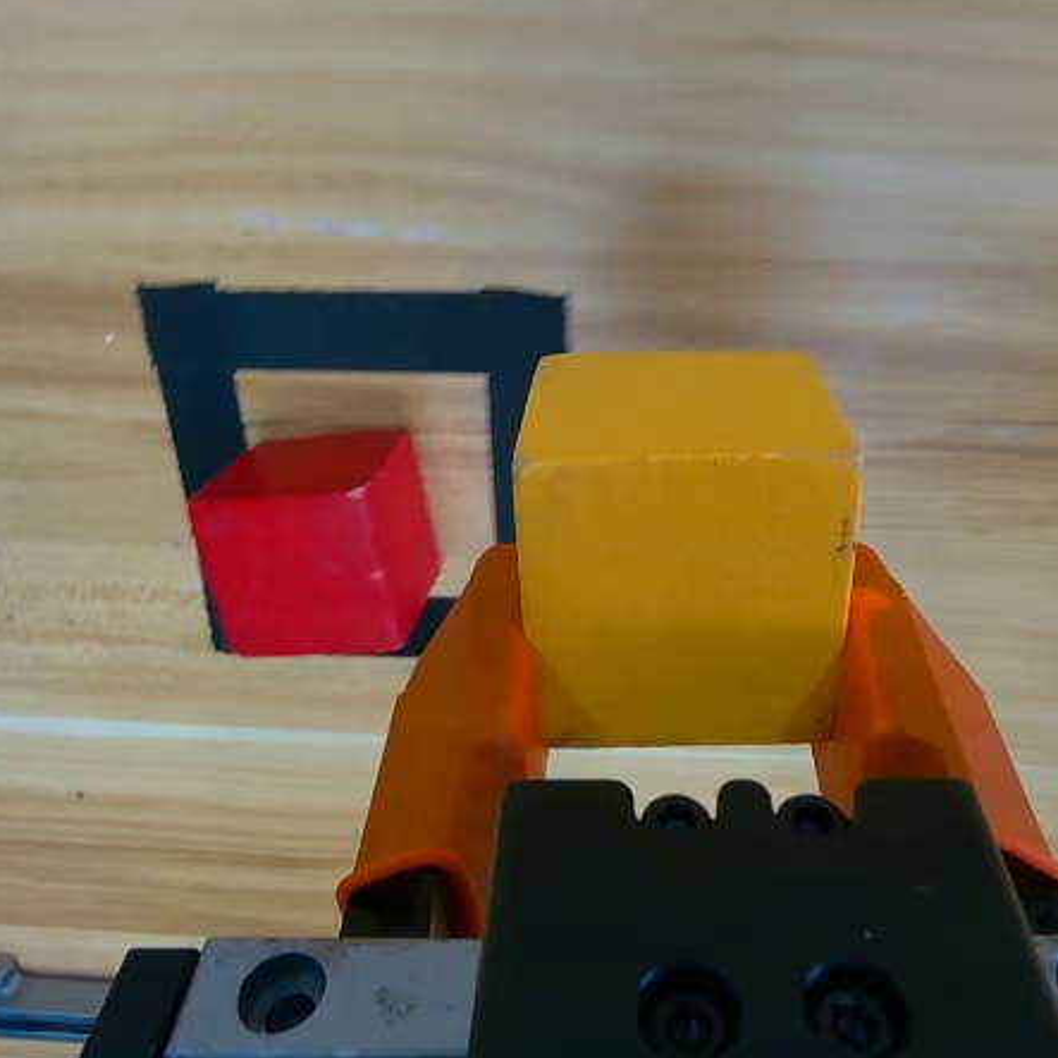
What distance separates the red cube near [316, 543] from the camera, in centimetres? It's roughly 20.0 centimetres from the lens.
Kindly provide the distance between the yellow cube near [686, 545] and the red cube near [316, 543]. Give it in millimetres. I get 117 millimetres.
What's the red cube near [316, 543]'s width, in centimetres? About 5.4 centimetres across.
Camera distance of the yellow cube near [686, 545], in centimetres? 11.0 centimetres, roughly.
